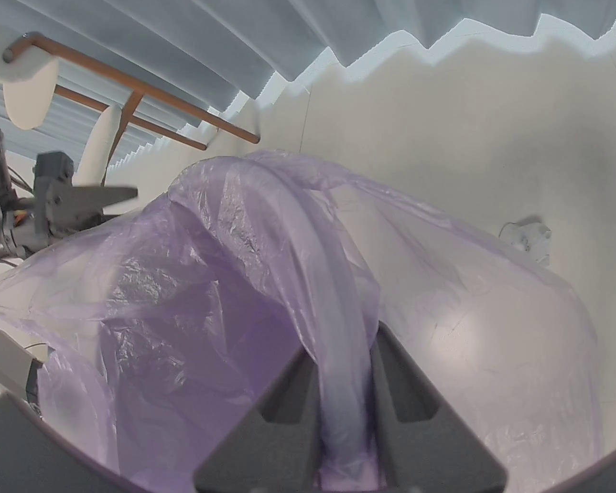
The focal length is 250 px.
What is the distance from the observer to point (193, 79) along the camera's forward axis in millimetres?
712

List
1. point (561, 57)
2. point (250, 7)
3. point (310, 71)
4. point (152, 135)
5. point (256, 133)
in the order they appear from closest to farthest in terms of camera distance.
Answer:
point (561, 57) < point (250, 7) < point (310, 71) < point (256, 133) < point (152, 135)

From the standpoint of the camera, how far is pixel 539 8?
7.79 inches

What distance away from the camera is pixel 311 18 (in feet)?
1.272

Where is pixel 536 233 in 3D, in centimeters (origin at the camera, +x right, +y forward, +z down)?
(33.1, 26.7, -0.5)

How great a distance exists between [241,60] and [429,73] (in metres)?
0.559

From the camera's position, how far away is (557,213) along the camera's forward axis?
0.946 feet

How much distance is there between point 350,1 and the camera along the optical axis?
36.8 cm

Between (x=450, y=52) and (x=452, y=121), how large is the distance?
0.199m

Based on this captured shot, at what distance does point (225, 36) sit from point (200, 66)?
0.643 feet

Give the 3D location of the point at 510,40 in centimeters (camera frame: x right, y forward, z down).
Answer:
(44.3, 31.0, -45.2)

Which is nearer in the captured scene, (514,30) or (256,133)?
(514,30)

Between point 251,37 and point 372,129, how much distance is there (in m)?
0.393

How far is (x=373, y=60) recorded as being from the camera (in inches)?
20.67

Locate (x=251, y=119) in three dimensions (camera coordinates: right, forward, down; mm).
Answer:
(-216, 804, -440)

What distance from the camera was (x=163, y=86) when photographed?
727 millimetres

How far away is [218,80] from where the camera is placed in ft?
2.473

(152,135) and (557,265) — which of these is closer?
(557,265)

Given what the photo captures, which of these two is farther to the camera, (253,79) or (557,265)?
(253,79)

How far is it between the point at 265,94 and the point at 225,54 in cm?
21.4

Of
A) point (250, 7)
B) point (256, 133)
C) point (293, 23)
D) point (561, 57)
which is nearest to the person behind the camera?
point (561, 57)

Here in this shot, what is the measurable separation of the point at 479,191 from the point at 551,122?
0.210 meters

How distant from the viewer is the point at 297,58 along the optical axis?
580mm
